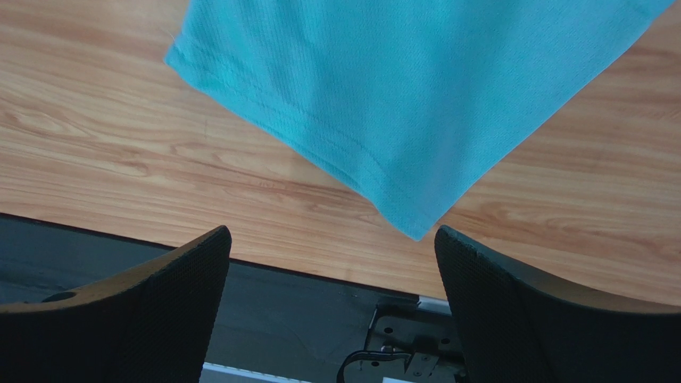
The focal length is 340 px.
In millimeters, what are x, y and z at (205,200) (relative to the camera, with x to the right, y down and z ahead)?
(-80, 6, 208)

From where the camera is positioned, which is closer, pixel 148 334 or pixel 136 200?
pixel 148 334

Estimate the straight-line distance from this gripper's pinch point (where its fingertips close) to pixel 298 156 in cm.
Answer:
5.5

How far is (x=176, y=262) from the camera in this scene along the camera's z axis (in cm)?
10.1

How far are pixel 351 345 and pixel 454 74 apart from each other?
204mm

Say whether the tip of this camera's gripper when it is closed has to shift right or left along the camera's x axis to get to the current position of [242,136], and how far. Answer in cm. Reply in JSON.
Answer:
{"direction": "left", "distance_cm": 5.0}

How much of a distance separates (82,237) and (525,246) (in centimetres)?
28.7

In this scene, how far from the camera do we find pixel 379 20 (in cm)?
14.8

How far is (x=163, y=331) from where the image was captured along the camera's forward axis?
9.1 cm

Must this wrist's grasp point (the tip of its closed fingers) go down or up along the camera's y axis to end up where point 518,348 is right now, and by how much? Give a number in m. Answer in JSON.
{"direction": "down", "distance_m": 0.021}

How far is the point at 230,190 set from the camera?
20.2 centimetres

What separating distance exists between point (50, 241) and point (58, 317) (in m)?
0.236

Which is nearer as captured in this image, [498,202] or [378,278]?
[498,202]

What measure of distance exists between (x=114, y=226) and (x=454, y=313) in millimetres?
217

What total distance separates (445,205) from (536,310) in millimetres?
120

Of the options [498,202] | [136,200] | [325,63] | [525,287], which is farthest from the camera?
[136,200]

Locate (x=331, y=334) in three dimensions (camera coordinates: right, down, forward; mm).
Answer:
(-4, 107, 255)

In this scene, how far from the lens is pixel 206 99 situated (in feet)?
0.573

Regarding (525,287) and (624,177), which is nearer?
(525,287)

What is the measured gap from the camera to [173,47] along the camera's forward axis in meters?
0.162

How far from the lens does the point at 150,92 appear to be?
0.176 meters

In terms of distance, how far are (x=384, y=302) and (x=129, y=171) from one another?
184 mm

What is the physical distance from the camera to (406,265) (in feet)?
0.715

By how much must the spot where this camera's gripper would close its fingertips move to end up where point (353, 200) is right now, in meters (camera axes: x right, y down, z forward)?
(0.010, -0.011, 0.048)

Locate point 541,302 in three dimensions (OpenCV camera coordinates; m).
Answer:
(0.044, 0.024, 0.073)

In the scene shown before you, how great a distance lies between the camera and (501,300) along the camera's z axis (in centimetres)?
9.1

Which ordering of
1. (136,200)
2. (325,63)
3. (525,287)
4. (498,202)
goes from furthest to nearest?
(136,200)
(498,202)
(325,63)
(525,287)
